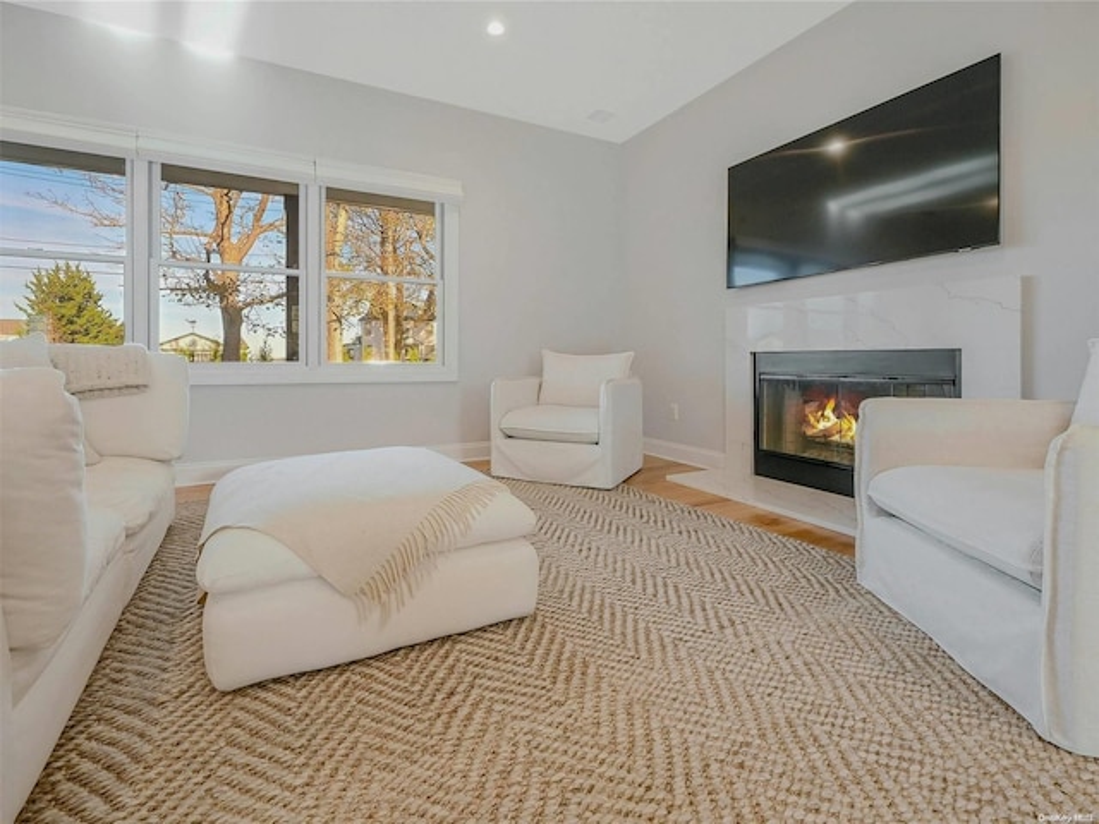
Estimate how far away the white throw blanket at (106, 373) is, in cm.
187.2
